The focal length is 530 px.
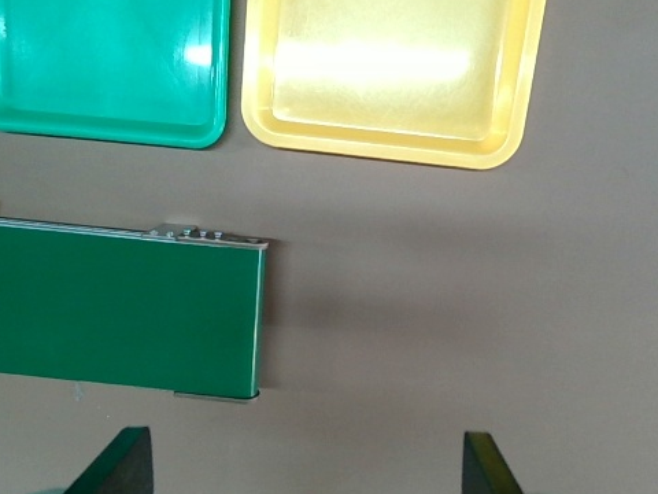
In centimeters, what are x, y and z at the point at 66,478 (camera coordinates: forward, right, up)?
(63.6, -31.2, -27.5)

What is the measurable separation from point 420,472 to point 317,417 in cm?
13.6

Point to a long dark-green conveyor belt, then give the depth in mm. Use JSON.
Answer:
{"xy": [82, 309], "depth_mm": 511}

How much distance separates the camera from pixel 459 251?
0.545 m

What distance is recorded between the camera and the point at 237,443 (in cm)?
61.1

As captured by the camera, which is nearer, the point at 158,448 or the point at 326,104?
the point at 326,104

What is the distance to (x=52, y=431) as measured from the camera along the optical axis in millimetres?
623

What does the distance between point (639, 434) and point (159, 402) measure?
541 mm

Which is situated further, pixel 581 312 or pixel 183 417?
pixel 183 417

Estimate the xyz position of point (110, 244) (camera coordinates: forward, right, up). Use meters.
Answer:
(0.495, -0.201, 0.002)

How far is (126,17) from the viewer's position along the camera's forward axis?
51.8cm

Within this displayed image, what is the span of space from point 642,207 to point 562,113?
12.8cm

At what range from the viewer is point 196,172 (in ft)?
1.792

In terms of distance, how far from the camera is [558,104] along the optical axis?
1.663ft

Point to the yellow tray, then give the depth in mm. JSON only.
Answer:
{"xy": [377, 147], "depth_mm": 507}

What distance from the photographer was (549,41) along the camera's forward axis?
1.625 ft

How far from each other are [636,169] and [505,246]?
148 mm

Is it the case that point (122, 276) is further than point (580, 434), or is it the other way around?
point (580, 434)

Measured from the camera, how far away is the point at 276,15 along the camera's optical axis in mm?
506
